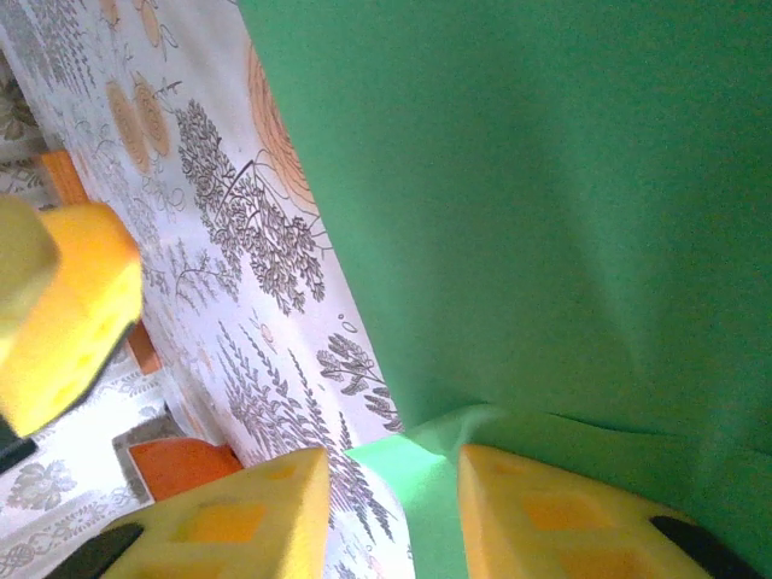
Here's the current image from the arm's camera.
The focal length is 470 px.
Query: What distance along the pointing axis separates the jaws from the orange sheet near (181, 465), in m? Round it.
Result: around 0.16 m
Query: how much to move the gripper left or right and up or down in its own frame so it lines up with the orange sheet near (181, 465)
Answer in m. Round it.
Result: left: 0.14 m and down: 0.16 m
